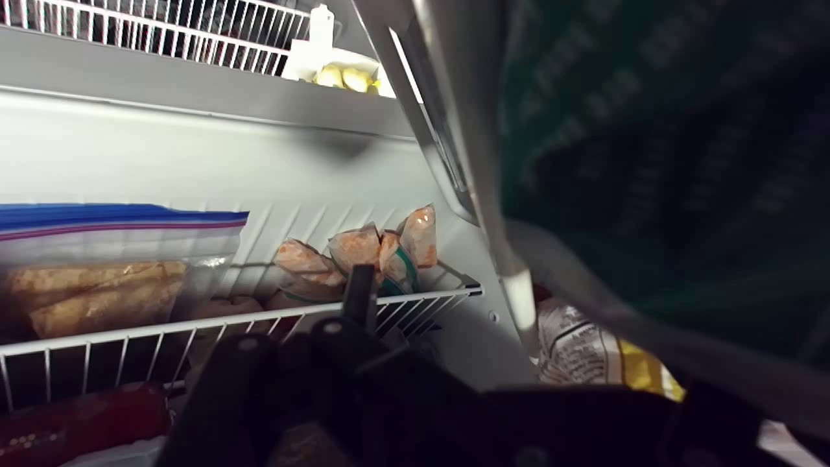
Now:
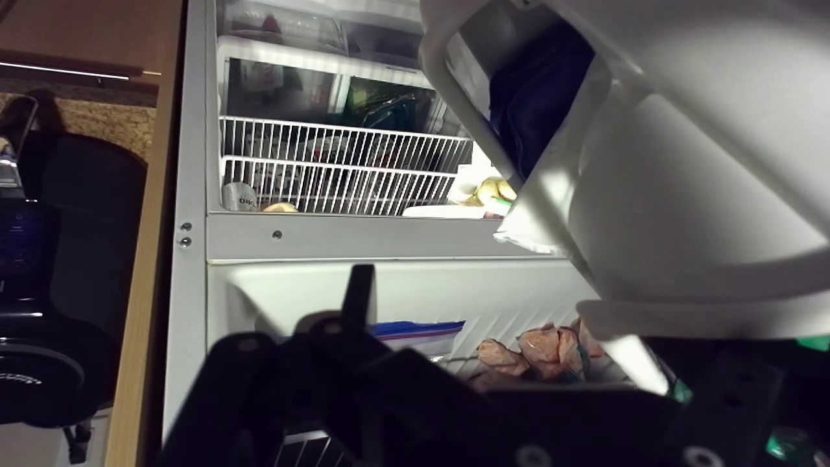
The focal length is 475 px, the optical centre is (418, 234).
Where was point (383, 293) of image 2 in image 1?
[95, 154]
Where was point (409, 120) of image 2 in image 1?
out of view
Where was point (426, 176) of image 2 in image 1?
[251, 49]
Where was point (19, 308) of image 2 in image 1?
out of view
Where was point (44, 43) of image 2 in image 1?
out of view
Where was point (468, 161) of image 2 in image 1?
[307, 37]
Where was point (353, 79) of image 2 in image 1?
out of view
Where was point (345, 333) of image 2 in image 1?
on the gripper
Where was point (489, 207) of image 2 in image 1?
hidden
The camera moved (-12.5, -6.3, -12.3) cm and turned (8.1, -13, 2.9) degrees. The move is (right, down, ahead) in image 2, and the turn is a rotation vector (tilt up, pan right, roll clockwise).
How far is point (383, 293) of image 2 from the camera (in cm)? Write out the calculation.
In image 1: (95, 154)
Lens distortion: small
Without the rotation = (95, 154) rotated by (-8.1, 13, -2.9) degrees = (235, 239)
Disparity in x = 235 - 383 = -148 px
Pixels from centre = 235 - 418 = -183 px
Depth = (focal length * move right - pixels from centre * move ahead) / disparity = (475 * (-12.5) - (-183) * (-12.3)) / (-148) = (-5937.5 - 2250.9) / (-148) = -8188.4 / (-148) = 55.3 cm
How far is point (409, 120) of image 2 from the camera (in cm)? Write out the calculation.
In image 1: out of view, so can't triangulate
Estimated depth ≈ 137.2 cm
